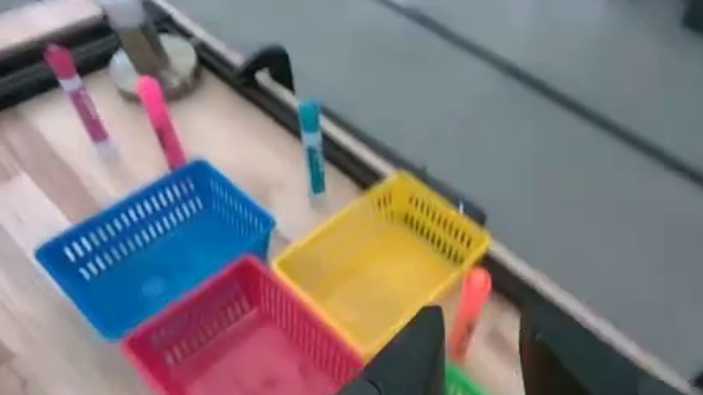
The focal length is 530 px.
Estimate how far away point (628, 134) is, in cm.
198.5
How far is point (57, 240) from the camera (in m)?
0.413
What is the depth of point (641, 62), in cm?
229.1
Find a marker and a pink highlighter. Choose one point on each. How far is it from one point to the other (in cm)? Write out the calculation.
Marker: pixel (57, 56), depth ~ 45.5 cm
Pink highlighter: pixel (147, 88), depth ~ 44.5 cm
Difference in the image plane ~ 9.1 cm
Depth difference = 45.5 - 44.5 = 1.0 cm
Distance = sqrt(difference in the image plane**2 + depth difference**2) = sqrt(9.1**2 + 1.0**2) = 9.2 cm
